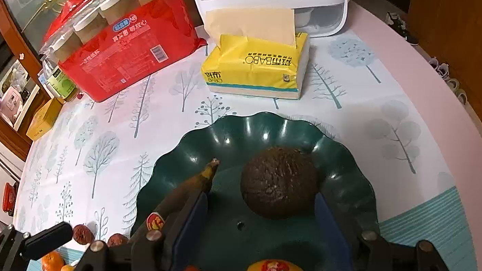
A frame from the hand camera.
A robot ignoring depth compares the image sizes of the dark brown avocado near (279, 180) and the yellow tissue pack near (256, 67). Would it overestimate or underestimate the true size of the dark brown avocado near (279, 180) relative to the yellow tissue pack near (256, 67)? Answer: overestimate
Imagine walking toward the camera from a point far beyond both objects along its line of sight. Which would you reach second, the dark brown avocado near (279, 180) or the yellow tissue pack near (256, 67)? Answer: the dark brown avocado
